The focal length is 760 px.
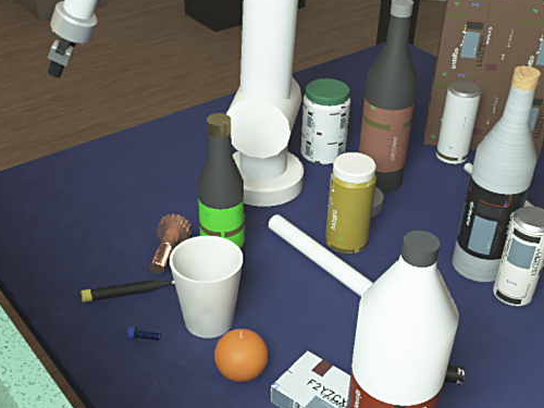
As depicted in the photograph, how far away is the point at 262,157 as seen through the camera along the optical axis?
1.140m

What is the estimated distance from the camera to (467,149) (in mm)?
1282

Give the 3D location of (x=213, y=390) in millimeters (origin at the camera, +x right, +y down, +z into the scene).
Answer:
(-69, 220, 888)

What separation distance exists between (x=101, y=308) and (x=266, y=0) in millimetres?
460

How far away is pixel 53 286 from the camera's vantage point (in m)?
1.028

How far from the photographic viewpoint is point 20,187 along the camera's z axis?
121.3 centimetres

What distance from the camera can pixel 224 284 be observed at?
0.896 m

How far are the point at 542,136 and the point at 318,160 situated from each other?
0.386 metres

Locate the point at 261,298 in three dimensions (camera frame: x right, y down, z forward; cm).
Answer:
(-1.4, 12.7, 101.7)

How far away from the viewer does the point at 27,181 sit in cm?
122.8

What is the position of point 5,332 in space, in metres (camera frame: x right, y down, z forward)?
(-0.138, 0.067, 0.394)

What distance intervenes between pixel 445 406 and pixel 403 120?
0.455 meters

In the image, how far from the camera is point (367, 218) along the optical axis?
106.2 centimetres

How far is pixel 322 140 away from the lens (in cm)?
125.2

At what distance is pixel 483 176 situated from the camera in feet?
3.177
